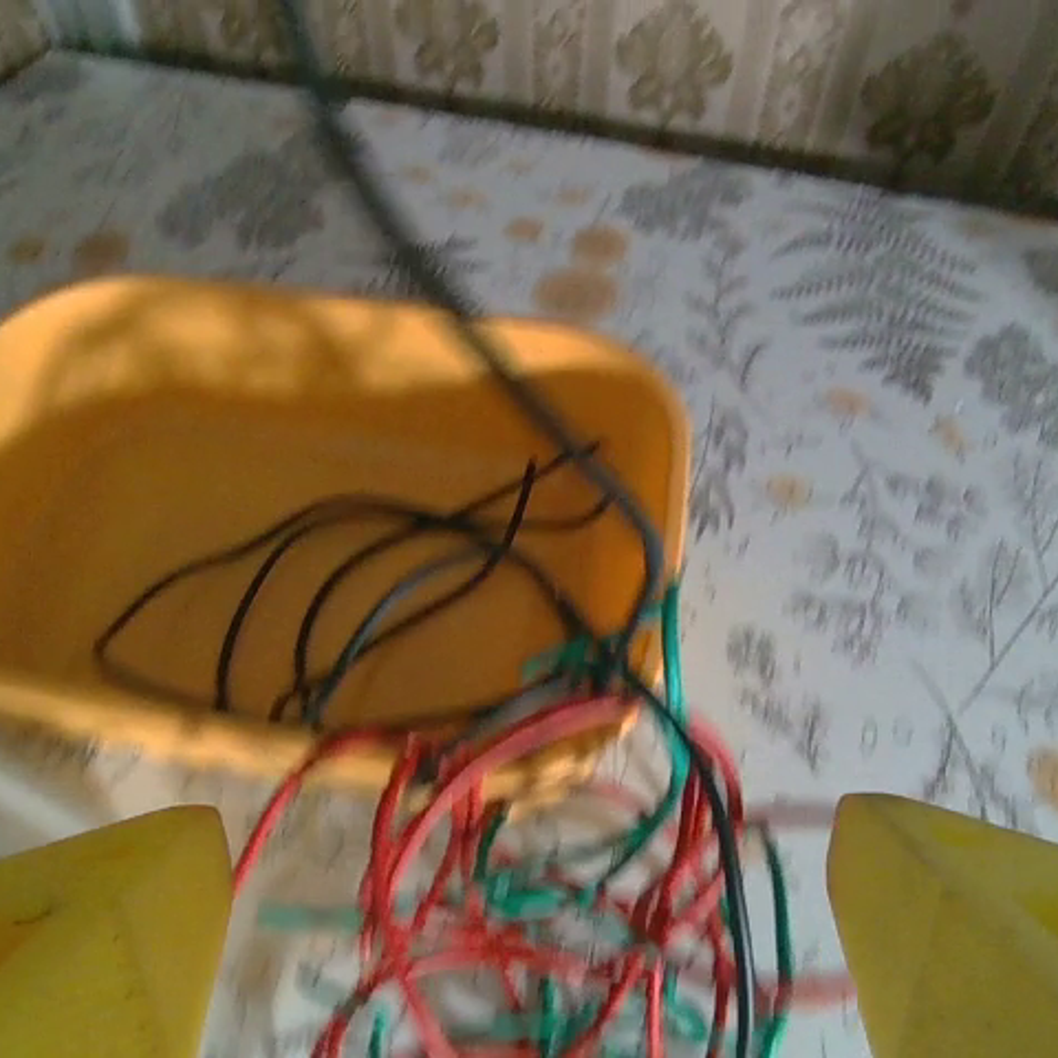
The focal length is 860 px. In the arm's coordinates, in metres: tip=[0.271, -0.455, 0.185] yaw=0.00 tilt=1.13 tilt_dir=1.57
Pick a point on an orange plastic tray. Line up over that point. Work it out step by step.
Orange plastic tray: at (1, 554)
Going straight down, the gripper lands at: (540, 1055)
Error right in the image: about -0.184 m
Error up in the image: about 0.150 m
Image right, in the arm's axes = (cos(yaw), sin(yaw)) = (cos(0.00), sin(0.00)) = (1.000, 0.000)
Image up, in the arm's axes = (-sin(yaw), cos(yaw)) = (0.000, 1.000)
Move = error right * image right + error up * image up = -0.184 * (1.000, 0.000) + 0.150 * (0.000, 1.000) = (-0.184, 0.150) m
Goal = tip + move = (0.271, -0.455) + (-0.184, 0.150) = (0.087, -0.305) m
Distance to move = sqrt((-0.184)^2 + 0.150^2) = 0.237 m
Lined up already (within 0.02 m)? 0.237 >= 0.02, so no
